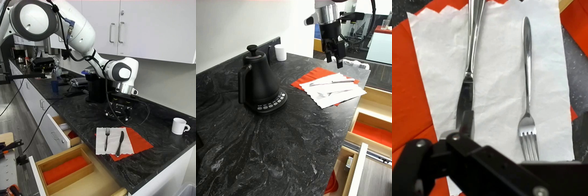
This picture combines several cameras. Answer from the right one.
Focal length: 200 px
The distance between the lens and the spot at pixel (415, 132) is 26.5 cm.
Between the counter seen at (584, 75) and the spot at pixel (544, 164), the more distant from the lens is the counter seen at (584, 75).
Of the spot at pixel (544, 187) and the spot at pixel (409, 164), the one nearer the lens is the spot at pixel (544, 187).
